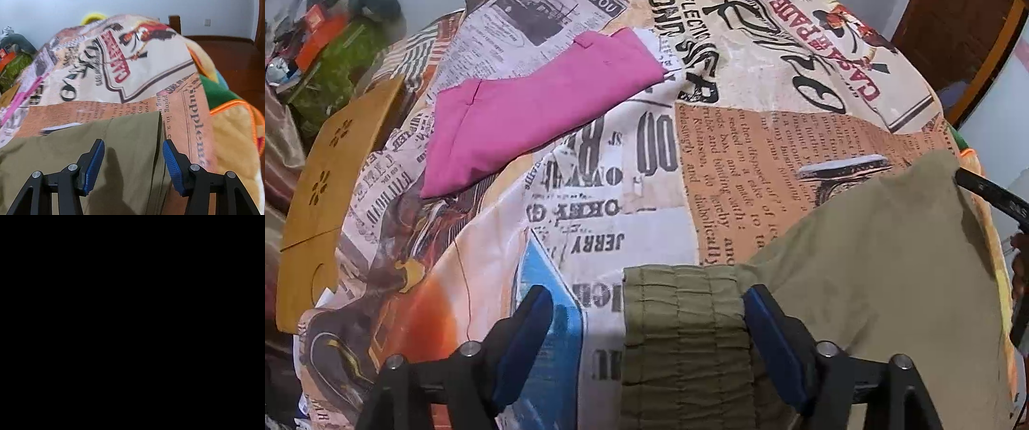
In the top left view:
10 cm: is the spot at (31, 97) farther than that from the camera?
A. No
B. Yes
B
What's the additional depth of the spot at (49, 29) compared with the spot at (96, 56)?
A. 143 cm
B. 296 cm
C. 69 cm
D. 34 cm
C
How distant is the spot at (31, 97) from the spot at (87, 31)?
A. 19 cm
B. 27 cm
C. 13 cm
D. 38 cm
D
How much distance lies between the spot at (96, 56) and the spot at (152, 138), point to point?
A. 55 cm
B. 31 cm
B
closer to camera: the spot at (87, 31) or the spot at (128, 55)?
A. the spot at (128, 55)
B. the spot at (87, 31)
A
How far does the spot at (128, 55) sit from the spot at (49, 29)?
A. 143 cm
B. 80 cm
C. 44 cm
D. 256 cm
A
